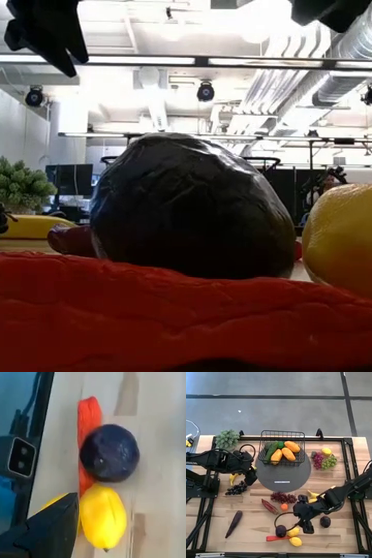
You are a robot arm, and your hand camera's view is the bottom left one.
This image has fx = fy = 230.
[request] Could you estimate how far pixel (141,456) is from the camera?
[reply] 0.276 m.
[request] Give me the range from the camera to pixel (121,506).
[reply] 0.236 m.
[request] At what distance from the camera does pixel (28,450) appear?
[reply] 0.297 m.
